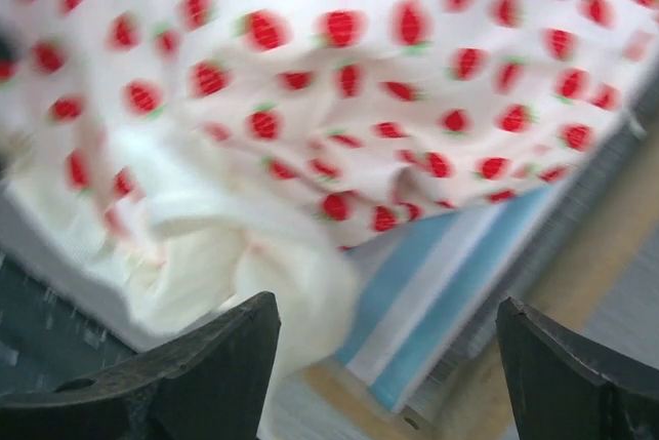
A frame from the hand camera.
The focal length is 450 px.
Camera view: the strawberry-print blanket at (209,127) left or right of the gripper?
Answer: Should be left.
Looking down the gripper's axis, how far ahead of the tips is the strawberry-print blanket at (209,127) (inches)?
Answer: Around 3.9 inches to go.
